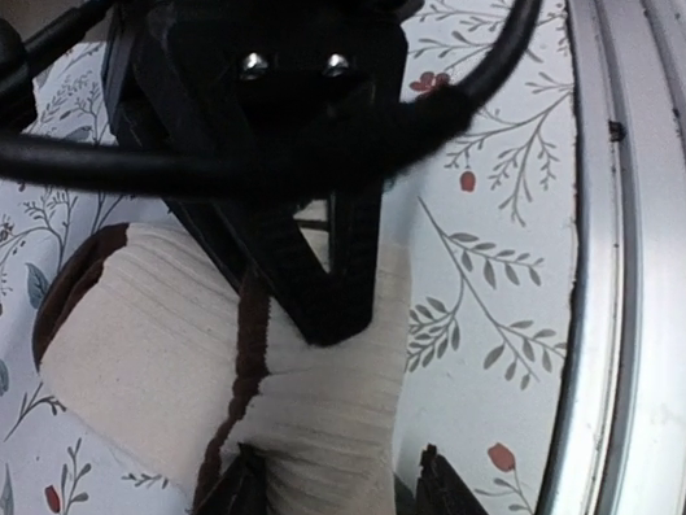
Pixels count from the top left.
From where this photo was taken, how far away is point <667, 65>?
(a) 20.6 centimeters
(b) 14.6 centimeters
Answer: b
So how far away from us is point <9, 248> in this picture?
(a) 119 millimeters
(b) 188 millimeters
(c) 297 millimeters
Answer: b
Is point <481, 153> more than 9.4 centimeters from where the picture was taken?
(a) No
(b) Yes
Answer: b
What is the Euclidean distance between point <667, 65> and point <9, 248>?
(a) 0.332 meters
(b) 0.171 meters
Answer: a
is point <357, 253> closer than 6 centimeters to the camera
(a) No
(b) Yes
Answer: a
